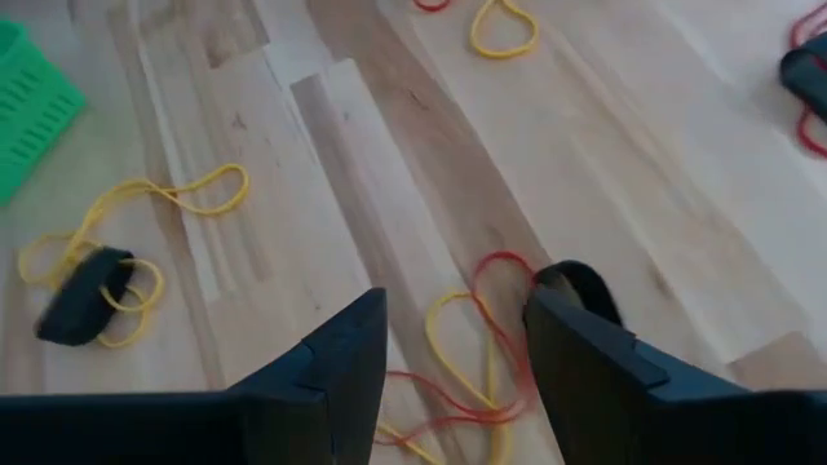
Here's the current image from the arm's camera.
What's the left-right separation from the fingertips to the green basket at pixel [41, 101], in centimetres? Probably 24.1 cm to the left.
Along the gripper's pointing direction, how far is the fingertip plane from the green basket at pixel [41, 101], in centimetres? Approximately 16.7 cm.
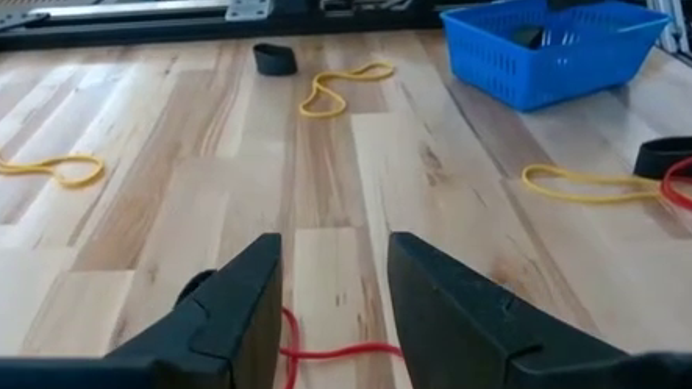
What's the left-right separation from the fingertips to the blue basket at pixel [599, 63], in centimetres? Probably 23.0 cm to the right.
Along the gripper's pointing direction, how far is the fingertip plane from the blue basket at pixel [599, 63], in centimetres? Approximately 30.9 cm.
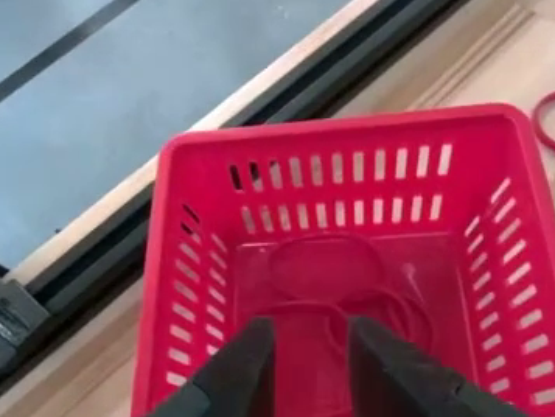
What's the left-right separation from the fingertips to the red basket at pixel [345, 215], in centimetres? Probably 1.7 cm to the right.
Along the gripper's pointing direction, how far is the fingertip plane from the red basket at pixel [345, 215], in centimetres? Approximately 8.5 cm.
